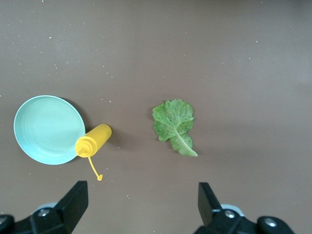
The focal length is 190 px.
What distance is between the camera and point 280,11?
47.9 cm

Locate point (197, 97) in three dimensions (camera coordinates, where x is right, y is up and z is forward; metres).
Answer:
(0.113, 0.057, 0.520)

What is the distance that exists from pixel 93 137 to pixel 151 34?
0.978 feet

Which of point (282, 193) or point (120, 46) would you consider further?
point (282, 193)

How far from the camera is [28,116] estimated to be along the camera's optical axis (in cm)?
52.5

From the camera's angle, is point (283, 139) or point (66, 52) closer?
point (66, 52)

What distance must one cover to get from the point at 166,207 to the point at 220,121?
1.024 feet

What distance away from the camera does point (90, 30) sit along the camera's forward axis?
48.9cm

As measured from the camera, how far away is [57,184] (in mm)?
576

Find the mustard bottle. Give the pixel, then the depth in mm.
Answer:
(93, 141), 401 mm

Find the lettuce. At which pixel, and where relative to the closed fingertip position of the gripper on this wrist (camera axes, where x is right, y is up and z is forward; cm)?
(174,124), offset (5.8, 4.2, 35.2)

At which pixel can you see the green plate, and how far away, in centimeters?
(49, 130), 53.8 centimeters

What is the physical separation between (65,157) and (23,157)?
0.14 m

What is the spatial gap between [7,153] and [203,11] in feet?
2.25

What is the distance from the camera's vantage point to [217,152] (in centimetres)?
54.9

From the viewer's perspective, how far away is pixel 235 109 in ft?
1.72

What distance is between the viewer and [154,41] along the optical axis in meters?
0.49

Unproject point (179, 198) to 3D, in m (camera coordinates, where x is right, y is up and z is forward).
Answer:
(0.069, -0.249, 0.580)

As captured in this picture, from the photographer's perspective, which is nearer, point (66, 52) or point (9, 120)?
point (66, 52)

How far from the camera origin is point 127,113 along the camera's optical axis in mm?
531
